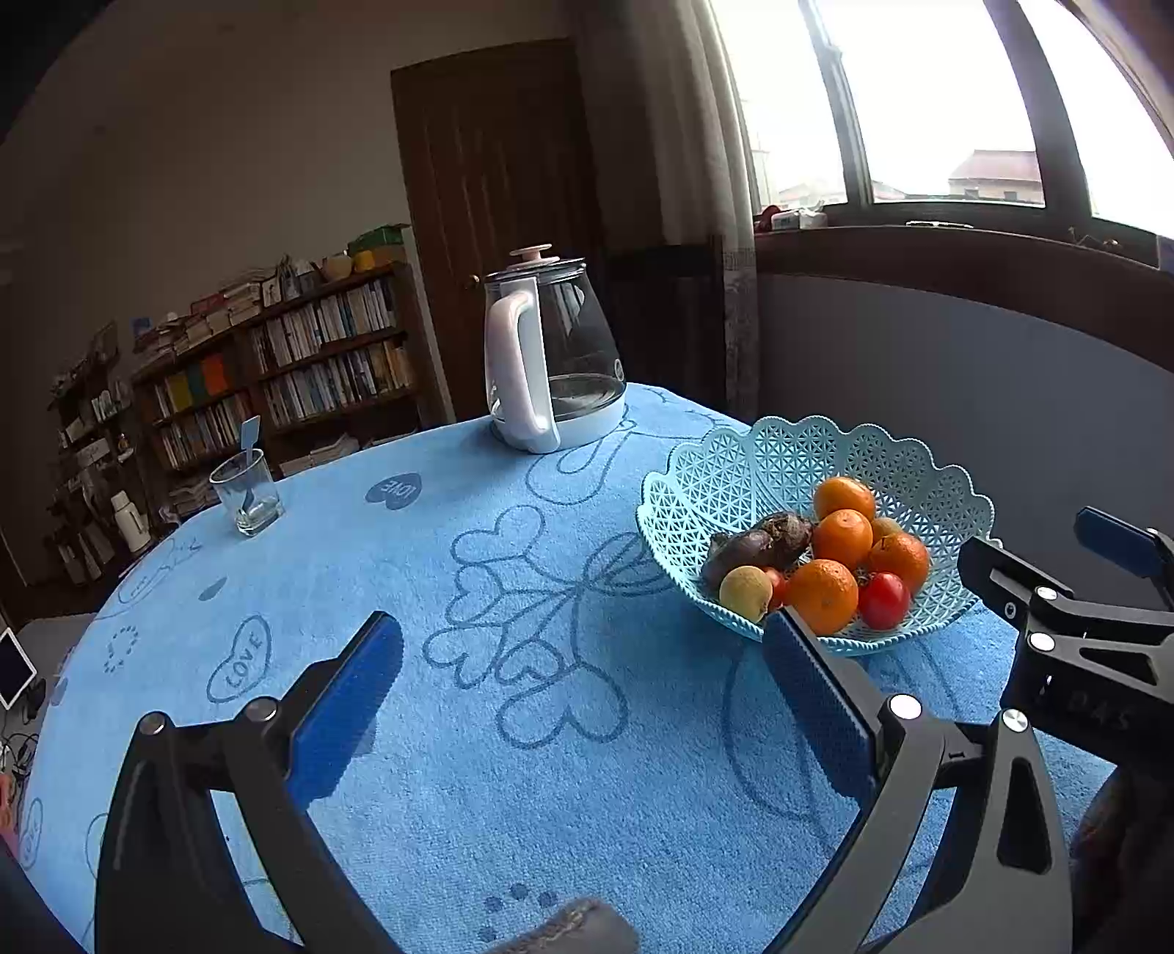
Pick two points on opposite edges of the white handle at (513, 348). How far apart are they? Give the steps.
Physical size ≈ 13.1 cm
Endpoints: (506, 295), (525, 440)
Size in pixels = √((525 - 506)² + (440 - 295)²) = 146 px
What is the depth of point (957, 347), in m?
0.520
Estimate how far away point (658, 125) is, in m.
0.985
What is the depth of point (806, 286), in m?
0.887
